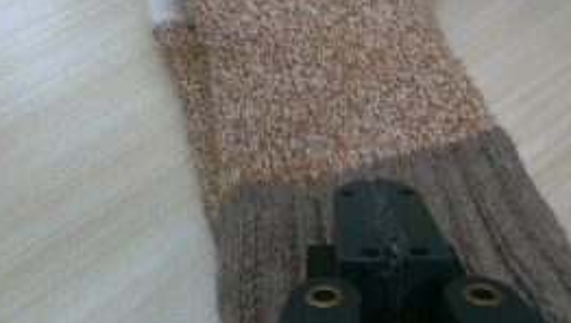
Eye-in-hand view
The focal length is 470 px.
**Question:** What is the distance between the camera and the fabric @ (371,123), in inches? Round it.
**Answer:** The camera is 6 inches from the fabric @ (371,123).

**Question:** What is the distance between the camera and the spot at pixel (317,164), in inches? Round it.
**Answer:** The camera is 6 inches from the spot at pixel (317,164).

**Question:** What is the distance between the camera and the spot at pixel (33,302), in inches? Round it.
**Answer:** The camera is 6 inches from the spot at pixel (33,302).

**Question:** What is the distance between the camera and the brown cuff @ (482,208), in inches? Round it.
**Answer:** The camera is 5 inches from the brown cuff @ (482,208).

**Question:** What is the distance between the camera and the spot at pixel (319,158), in inches? Round it.
**Answer:** The camera is 6 inches from the spot at pixel (319,158).

**Question:** What is the distance between the camera and the spot at pixel (142,116), in inches? Round it.
**Answer:** The camera is 7 inches from the spot at pixel (142,116).

**Question:** Give me the depth of the spot at pixel (410,108). Answer in inches. Round it.
**Answer:** That's 6 inches.

**Question:** I want to know how far the brown cuff @ (482,208) is from the spot at pixel (410,108). Answer in inches. Round it.
**Answer:** 2 inches

